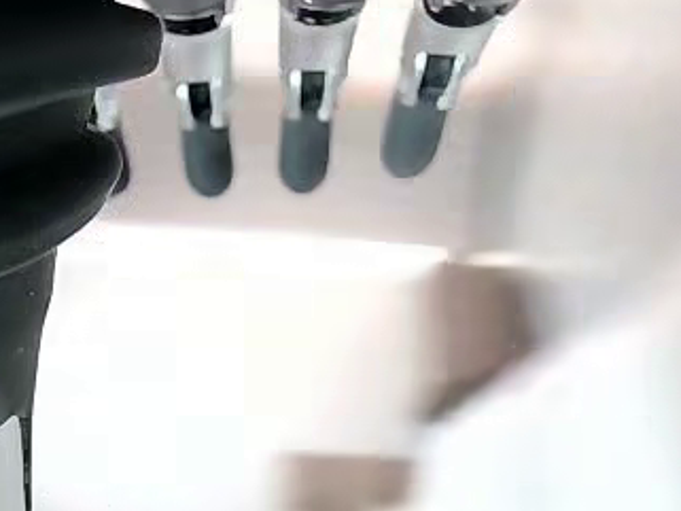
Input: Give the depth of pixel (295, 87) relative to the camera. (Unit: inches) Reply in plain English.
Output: Looks like 7.2 inches.
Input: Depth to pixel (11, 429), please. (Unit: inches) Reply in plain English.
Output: Roughly 3.2 inches from the viewpoint.
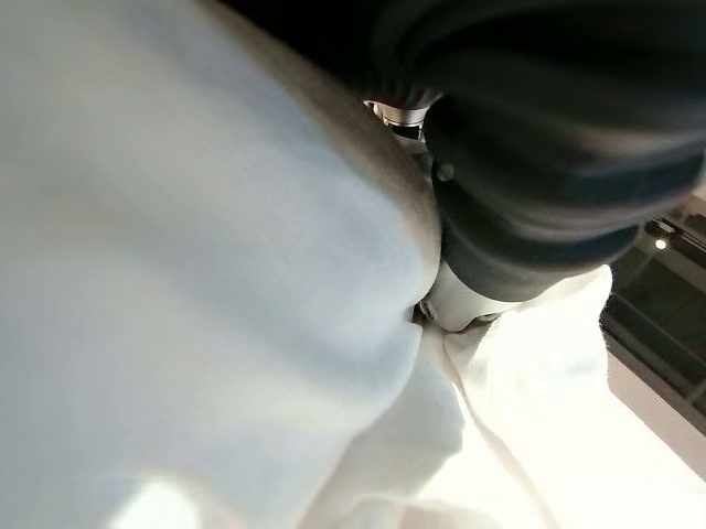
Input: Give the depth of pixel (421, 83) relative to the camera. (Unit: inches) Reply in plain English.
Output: Looks like 2.7 inches.
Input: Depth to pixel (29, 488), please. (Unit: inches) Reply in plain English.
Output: Roughly 2.9 inches from the viewpoint.
